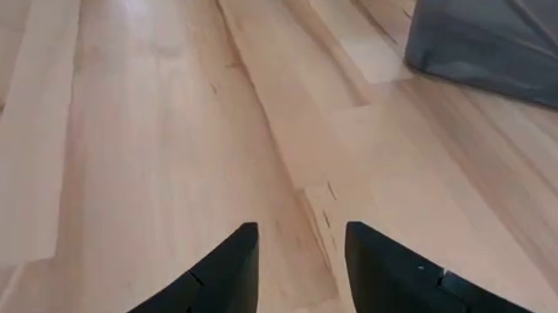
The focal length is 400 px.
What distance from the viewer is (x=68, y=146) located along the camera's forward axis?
0.256 meters

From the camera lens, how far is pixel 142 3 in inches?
15.67

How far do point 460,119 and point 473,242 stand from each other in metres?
0.110

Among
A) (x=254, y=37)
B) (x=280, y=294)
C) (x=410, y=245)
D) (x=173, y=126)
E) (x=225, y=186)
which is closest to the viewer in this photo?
(x=280, y=294)

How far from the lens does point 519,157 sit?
0.272 meters

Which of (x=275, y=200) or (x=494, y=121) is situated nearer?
(x=275, y=200)

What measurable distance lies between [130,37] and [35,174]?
0.544ft

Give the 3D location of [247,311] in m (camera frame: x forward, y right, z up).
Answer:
(0.081, -0.007, -0.032)

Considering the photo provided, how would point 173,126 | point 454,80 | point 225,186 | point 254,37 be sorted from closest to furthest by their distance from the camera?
point 225,186 → point 173,126 → point 454,80 → point 254,37

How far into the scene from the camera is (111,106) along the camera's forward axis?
0.938 feet

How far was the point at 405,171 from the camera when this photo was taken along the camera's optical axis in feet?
0.841

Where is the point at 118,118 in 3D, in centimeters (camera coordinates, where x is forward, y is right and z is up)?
(27.8, -11.4, 2.7)

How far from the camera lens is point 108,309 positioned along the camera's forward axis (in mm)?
183

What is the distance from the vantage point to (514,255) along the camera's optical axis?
0.217 m

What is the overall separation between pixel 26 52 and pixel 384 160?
0.998ft

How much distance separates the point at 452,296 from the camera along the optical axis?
0.216 feet

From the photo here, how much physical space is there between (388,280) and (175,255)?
0.492 ft

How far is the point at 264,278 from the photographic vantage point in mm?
199

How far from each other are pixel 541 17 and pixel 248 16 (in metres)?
0.243

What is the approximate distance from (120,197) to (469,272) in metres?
0.199

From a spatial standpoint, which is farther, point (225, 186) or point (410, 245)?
point (225, 186)

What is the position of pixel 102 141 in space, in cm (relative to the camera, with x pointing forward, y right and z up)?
(26.1, -11.8, 1.0)

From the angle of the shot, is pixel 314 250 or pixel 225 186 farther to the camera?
pixel 225 186
